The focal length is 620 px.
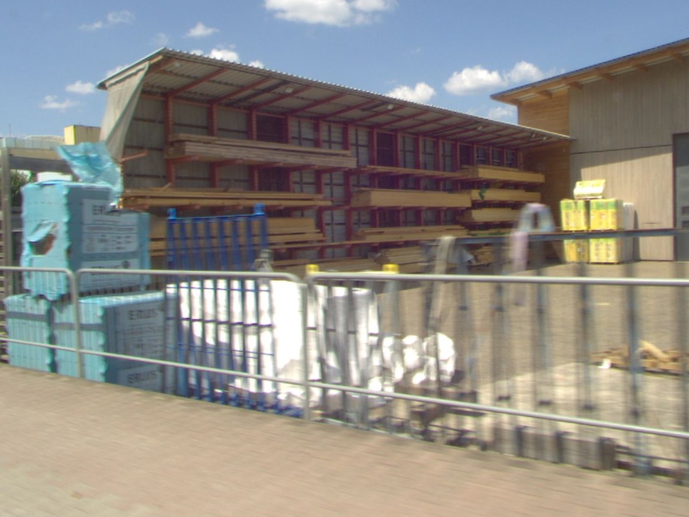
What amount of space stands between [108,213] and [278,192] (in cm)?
1156

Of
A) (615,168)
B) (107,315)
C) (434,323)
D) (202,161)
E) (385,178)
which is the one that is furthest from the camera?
(615,168)

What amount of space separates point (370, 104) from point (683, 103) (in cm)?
1595

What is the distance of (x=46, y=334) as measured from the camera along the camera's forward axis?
7299 millimetres

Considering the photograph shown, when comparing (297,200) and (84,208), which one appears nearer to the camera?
(84,208)

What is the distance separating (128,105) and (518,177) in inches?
764

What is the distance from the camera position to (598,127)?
29.1 meters

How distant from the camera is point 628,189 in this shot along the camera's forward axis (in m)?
28.3

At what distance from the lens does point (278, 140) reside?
1974cm

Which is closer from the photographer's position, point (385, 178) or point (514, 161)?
point (385, 178)

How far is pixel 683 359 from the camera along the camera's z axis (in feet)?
25.7

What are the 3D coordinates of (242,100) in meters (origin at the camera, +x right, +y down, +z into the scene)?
(-2.94, -4.39, 17.94)

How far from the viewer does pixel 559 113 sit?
30368mm

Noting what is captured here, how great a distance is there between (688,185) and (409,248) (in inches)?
536

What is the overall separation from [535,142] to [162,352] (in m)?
25.0

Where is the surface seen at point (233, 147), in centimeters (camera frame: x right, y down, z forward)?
(-298, -288, 1689)

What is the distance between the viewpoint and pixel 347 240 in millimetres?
22048

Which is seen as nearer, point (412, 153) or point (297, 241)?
point (297, 241)

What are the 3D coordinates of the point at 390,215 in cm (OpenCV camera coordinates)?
(177, -163, 2390)

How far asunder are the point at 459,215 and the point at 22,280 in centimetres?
2101

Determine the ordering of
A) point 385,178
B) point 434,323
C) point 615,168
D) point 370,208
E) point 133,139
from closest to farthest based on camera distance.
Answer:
point 434,323, point 133,139, point 370,208, point 385,178, point 615,168

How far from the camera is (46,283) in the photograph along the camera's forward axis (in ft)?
23.1

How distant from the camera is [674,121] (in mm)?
26766
